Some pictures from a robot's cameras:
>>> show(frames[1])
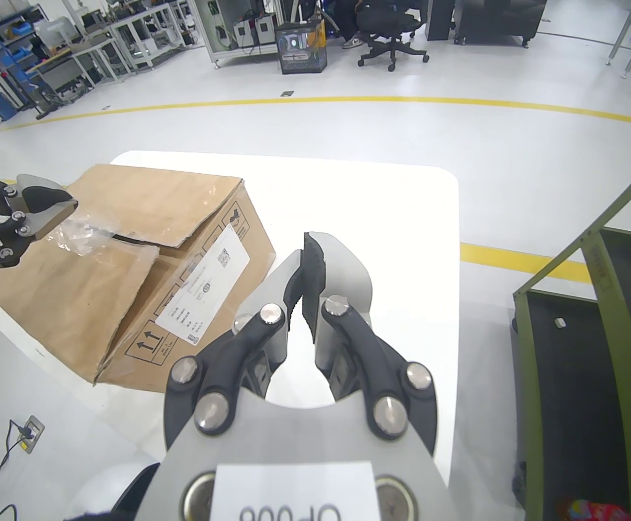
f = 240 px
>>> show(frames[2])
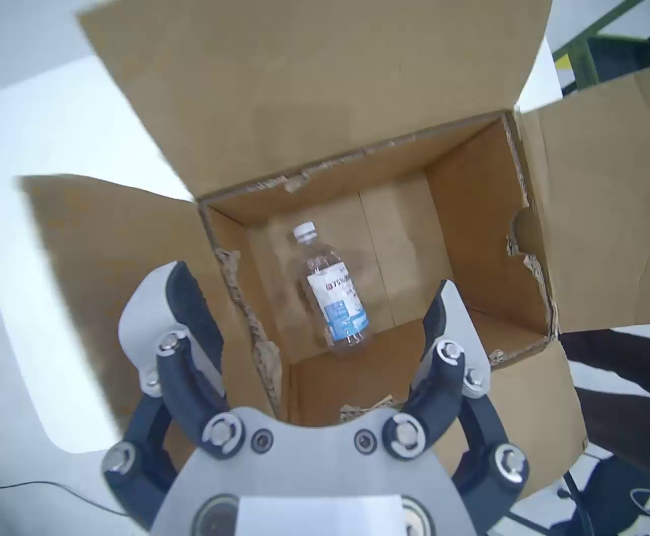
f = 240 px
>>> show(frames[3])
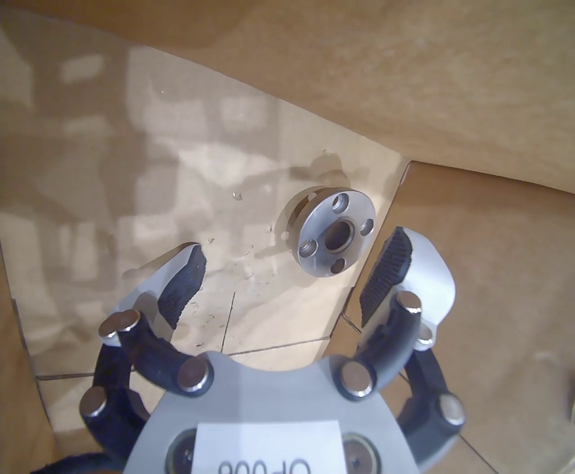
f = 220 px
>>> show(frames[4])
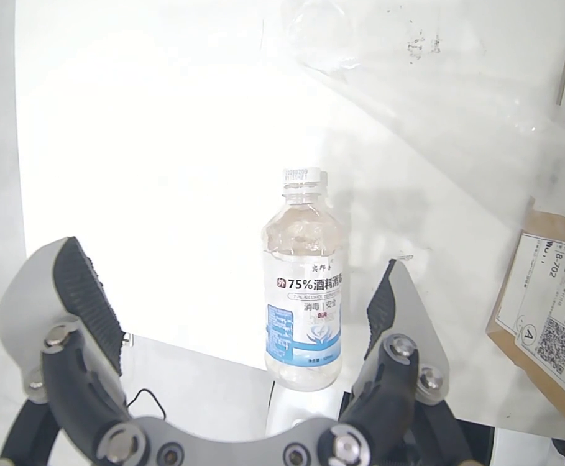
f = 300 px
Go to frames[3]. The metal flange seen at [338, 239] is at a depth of 0.14 m.
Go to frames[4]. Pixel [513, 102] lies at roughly 0.24 m from the camera.
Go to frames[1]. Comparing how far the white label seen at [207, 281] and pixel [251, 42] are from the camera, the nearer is the white label seen at [207, 281].
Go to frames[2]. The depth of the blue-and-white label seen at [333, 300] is 0.31 m.
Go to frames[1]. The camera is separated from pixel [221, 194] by 0.27 m.
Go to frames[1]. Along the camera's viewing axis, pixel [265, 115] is 2.08 m out.
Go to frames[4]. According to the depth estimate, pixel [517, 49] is 0.23 m from the camera.
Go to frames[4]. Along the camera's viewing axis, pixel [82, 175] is 0.30 m out.
